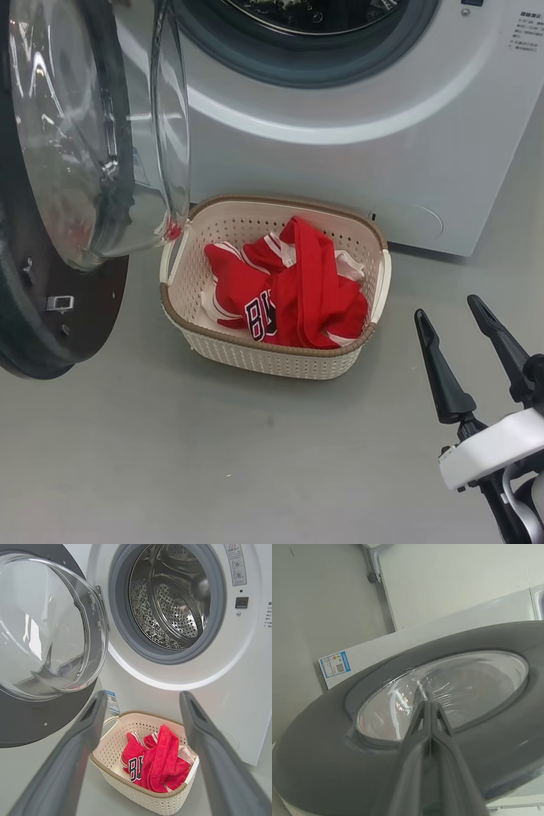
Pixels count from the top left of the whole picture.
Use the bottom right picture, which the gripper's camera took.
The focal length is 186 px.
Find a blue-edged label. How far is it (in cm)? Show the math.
Pixel: (335, 663)
Endpoints: (331, 654), (338, 674)
Apparent size = √((338 − 331)² + (674 − 654)²) = 21 px
True size ≈ 7.0 cm
Distance = focal length × true size ÷ apparent size = 186 × 7.0 ÷ 21 = 62.0 cm
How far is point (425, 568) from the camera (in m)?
0.992
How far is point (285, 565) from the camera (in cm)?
57.6
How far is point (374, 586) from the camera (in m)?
1.150
